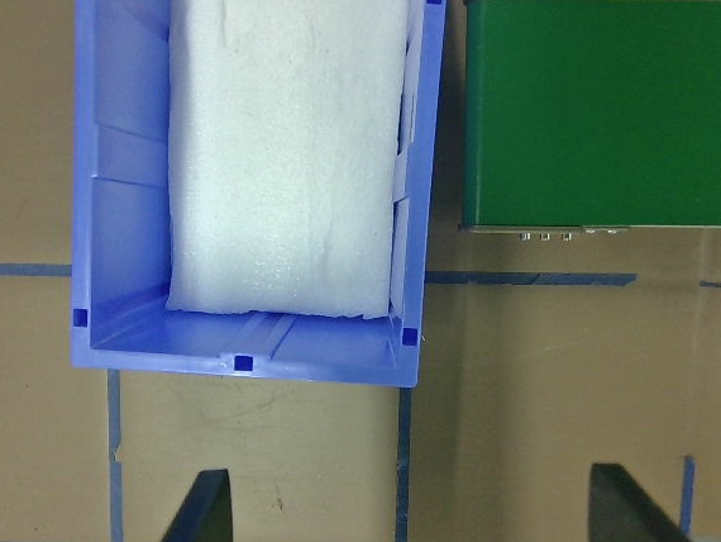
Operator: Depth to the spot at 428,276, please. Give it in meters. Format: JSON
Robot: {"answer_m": 0.474}
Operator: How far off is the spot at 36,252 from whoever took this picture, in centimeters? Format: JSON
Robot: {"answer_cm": 47.1}
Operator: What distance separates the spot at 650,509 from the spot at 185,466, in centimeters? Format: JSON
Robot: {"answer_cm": 43.7}
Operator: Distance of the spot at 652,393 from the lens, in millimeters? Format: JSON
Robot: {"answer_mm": 484}
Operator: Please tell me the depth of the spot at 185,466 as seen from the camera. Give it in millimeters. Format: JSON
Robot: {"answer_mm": 489}
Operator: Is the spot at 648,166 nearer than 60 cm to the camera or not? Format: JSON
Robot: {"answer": true}
